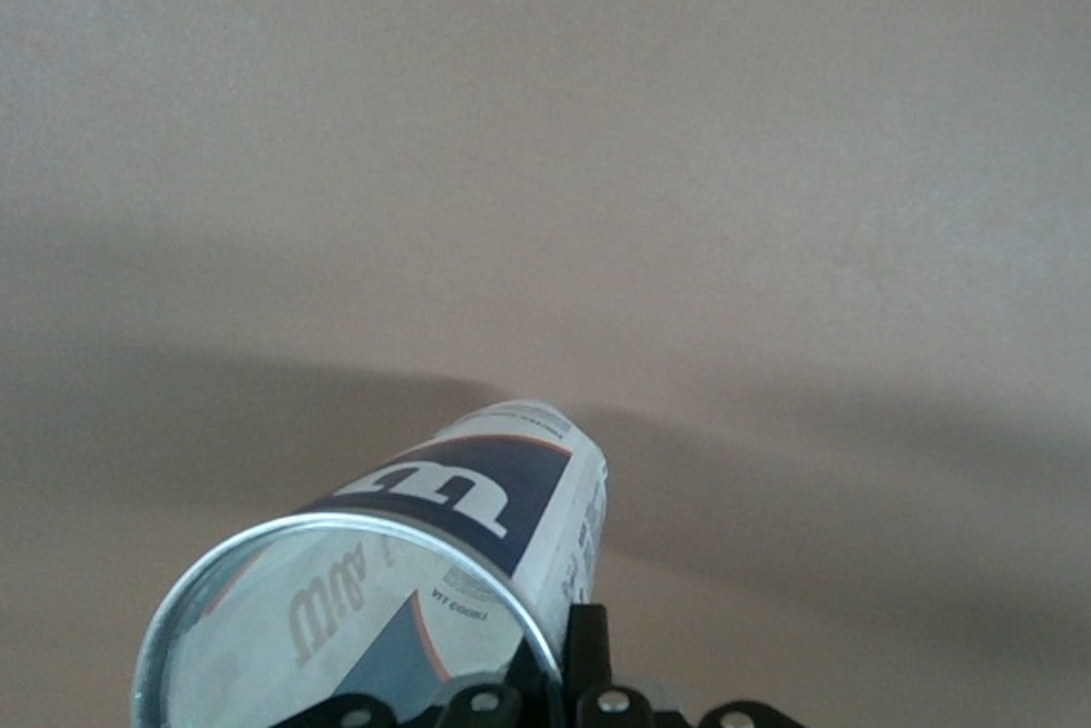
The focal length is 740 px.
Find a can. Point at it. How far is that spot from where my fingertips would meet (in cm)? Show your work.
Where the fingertips would meet: pixel (568, 676), depth: about 16.4 cm
Can: pixel (408, 587), depth: about 20.7 cm
Forward = object depth - fingertip depth = 20.7 - 16.4 = 4.3 cm
Right of the fingertips: about -4.8 cm
Down from the fingertips: about -0.9 cm
Total distance = sqrt(forward^2 + right^2 + down^2) = sqrt(4.3^2 + (-4.8)^2 + (-0.9)^2) = 6.5 cm
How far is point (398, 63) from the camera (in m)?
0.335
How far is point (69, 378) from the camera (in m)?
0.347
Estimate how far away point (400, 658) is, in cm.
19.3
